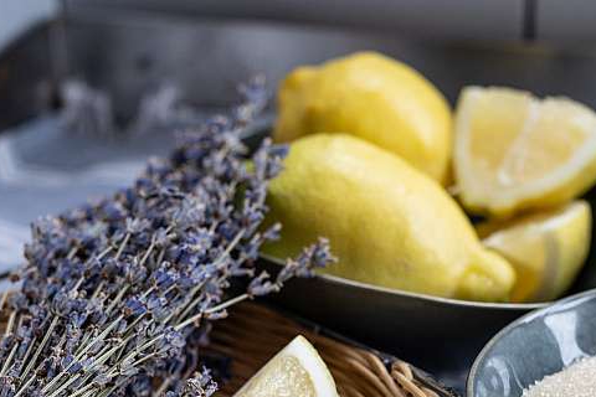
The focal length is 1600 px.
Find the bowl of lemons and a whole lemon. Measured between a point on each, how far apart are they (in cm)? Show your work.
Bowl of lemons: at (443, 205), depth ~ 60.2 cm
Whole lemon: at (380, 221), depth ~ 58.3 cm
Gap across the image ~ 2.5 cm
Depth gap = 60.2 - 58.3 = 1.9 cm
Total distance = sqrt(gap across the image**2 + depth gap**2) = sqrt(2.5**2 + 1.9**2) = 3.1 cm
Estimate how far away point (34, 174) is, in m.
0.807
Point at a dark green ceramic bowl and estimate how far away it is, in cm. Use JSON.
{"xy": [461, 319], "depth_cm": 57.3}
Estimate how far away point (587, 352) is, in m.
0.554
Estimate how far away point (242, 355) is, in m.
0.592
